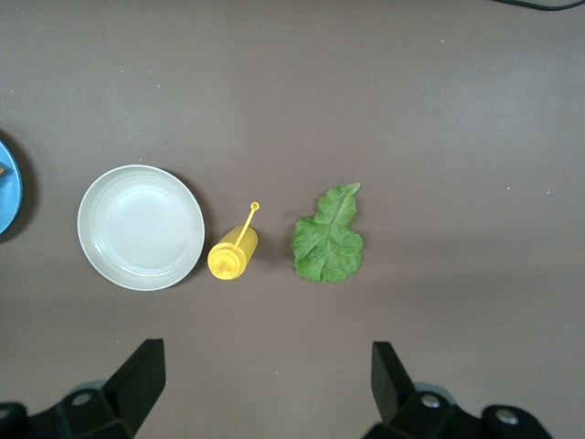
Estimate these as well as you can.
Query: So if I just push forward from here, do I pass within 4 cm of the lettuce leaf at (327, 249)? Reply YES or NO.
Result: NO.
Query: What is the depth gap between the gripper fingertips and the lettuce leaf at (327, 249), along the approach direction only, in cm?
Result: Approximately 39.3 cm.
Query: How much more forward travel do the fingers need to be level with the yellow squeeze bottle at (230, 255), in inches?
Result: 10.1 in.
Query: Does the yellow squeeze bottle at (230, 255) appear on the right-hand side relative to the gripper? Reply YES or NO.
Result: NO.
